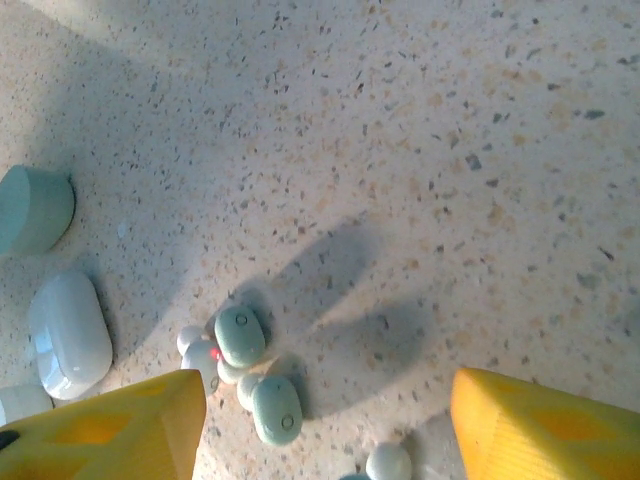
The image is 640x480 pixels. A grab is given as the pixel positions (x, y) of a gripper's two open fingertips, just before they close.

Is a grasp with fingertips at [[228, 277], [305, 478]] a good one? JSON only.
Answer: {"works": true}

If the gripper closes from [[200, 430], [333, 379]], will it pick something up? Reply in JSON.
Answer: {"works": true}

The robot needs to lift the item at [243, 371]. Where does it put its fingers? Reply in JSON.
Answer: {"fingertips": [[177, 320], [335, 431]]}

